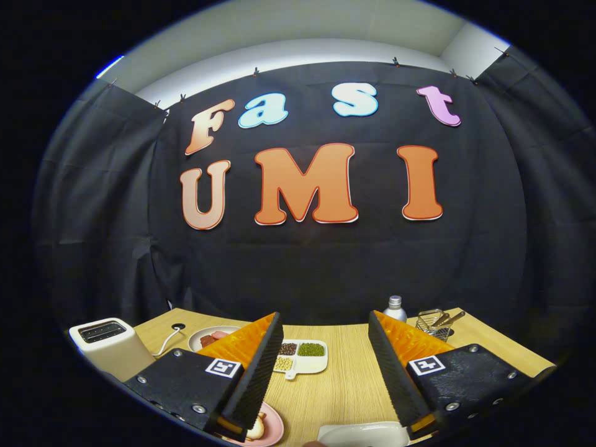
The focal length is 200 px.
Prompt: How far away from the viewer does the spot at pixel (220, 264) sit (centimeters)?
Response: Estimated at 84.4cm.

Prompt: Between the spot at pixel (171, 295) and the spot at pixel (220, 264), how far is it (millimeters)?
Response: Roughly 492mm in a straight line.

